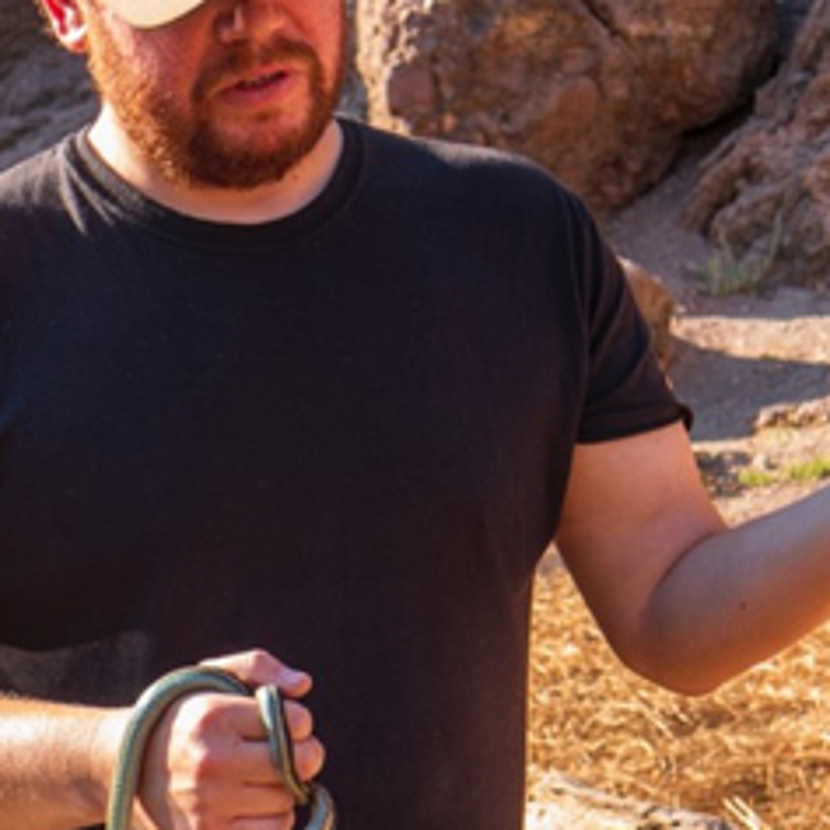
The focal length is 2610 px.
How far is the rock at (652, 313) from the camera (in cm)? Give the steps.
Opposite edges: (622, 257), (665, 369)
Real size ~ 34.9 cm
Size in pixels = sqrt((665 - 622)**2 + (369 - 257)**2) = 120 px
Distance from the camera = focal length * real size / size in pixels = 2610 * 34.9 / 120 = 759.1 cm
